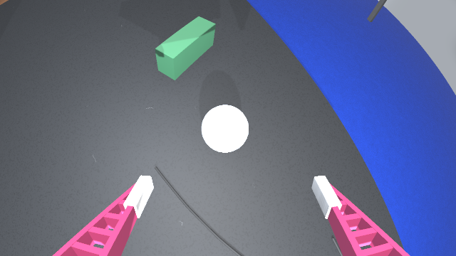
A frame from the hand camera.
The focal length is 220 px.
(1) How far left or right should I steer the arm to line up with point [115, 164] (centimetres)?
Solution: left: 14.6
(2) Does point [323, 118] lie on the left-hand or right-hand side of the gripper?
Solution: right
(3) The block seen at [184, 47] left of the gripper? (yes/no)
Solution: yes
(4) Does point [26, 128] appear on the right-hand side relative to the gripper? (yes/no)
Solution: no
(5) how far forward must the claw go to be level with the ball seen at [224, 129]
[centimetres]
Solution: 11.7
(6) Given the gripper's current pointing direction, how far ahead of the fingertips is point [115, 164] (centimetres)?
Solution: 11.1
